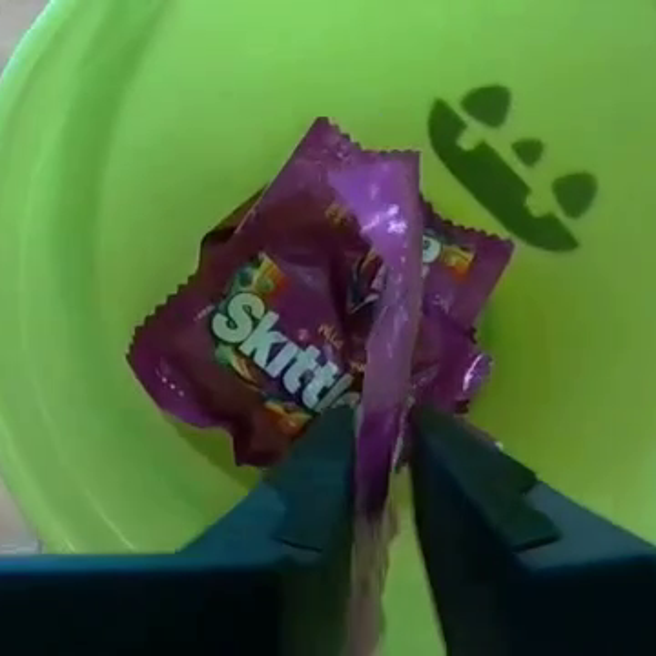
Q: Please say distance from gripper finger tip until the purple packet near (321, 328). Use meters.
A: 0.027 meters.
